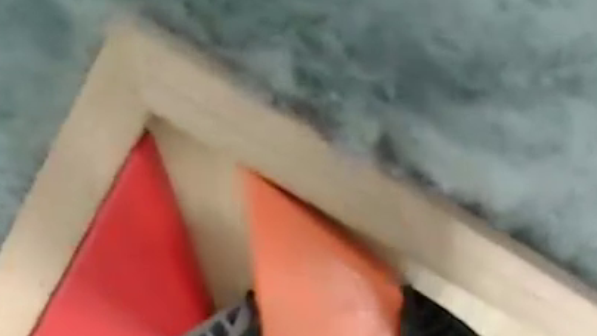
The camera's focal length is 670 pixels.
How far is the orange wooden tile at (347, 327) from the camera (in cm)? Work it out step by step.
Physical size ~ 2.3 cm
Endpoints: (265, 335), (399, 323)
Apparent size = sqrt((399 - 265)**2 + (335 - 323)**2) = 135 px
Depth = focal length * physical size / apparent size = 670 * 2.3 / 135 = 11.4 cm
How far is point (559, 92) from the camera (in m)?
0.106
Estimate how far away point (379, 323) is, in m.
0.116
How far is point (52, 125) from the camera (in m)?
0.102
